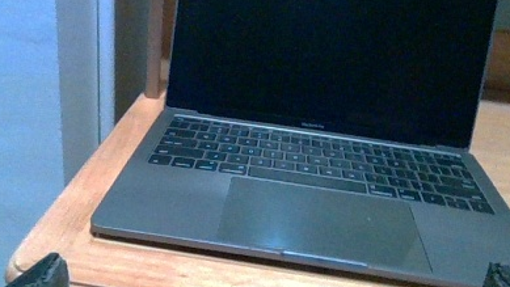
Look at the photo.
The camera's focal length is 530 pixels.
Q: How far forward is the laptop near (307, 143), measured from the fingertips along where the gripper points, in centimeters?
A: That'd be 35.5 cm.
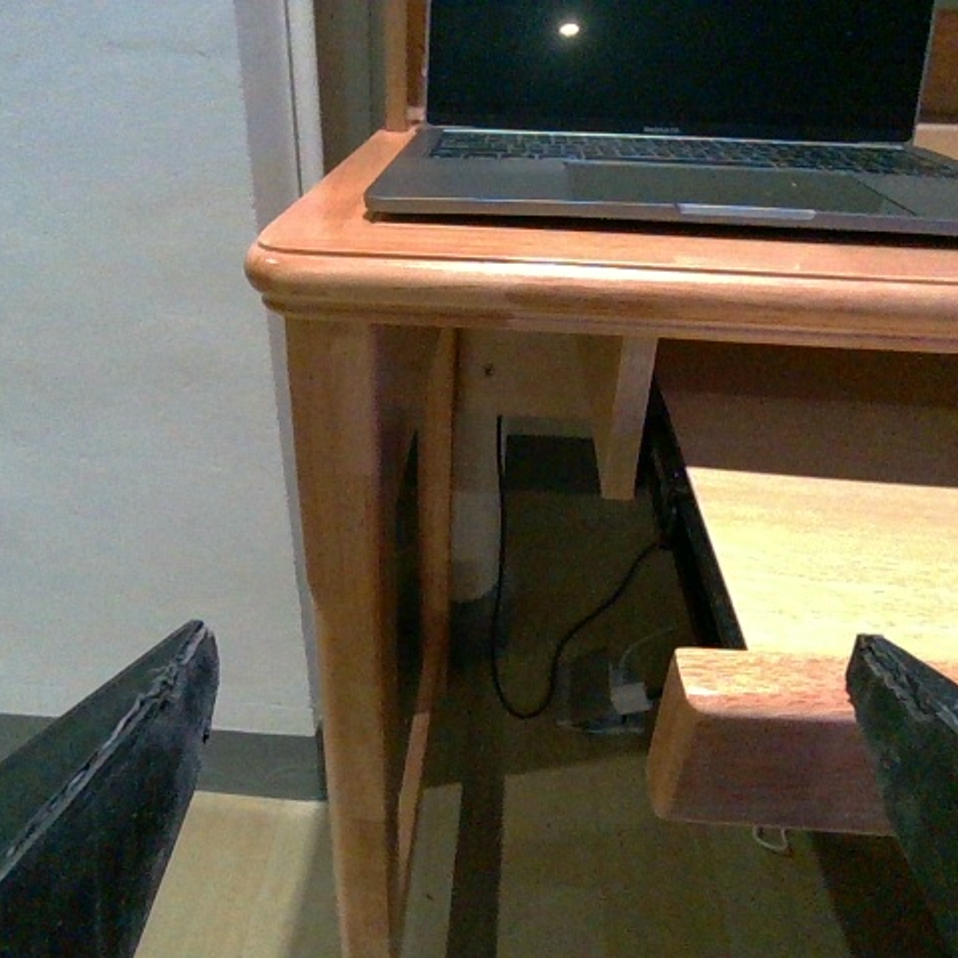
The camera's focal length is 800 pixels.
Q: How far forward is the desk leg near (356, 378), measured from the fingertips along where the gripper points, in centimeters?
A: That'd be 22.3 cm.
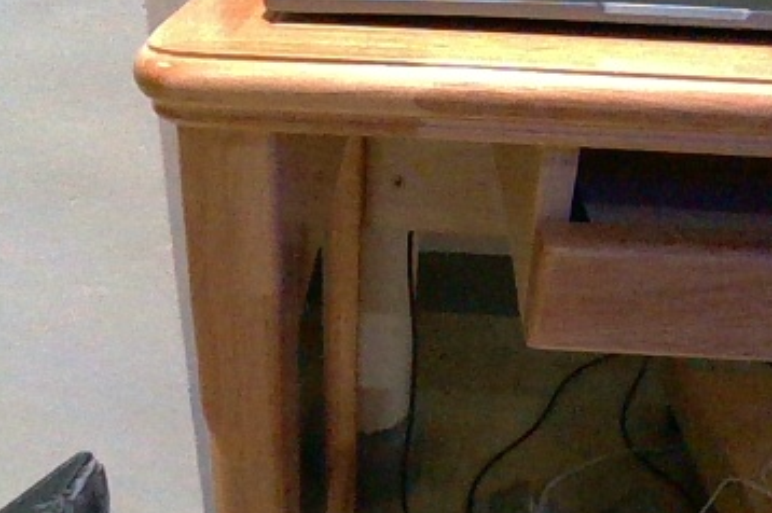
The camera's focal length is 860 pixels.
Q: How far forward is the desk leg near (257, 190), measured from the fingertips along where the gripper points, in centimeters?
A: That'd be 22.4 cm.
